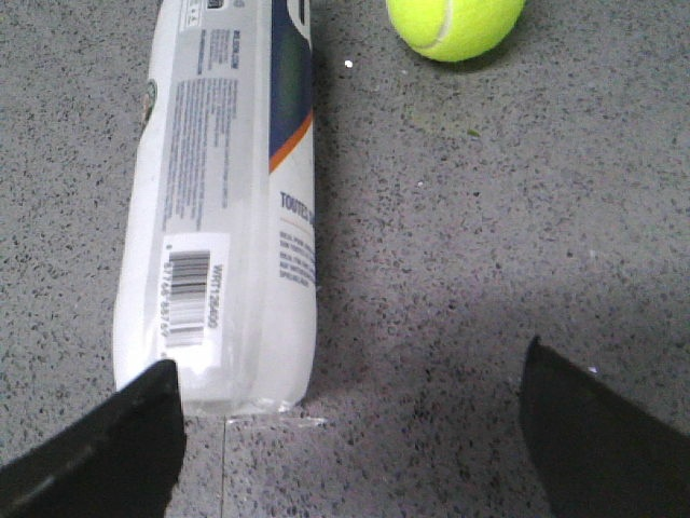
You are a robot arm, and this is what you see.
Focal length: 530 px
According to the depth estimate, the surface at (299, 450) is twenty-two centimetres from the camera.
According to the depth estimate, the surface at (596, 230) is twenty-three centimetres from the camera.
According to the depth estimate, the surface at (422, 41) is twenty-five centimetres from the camera.
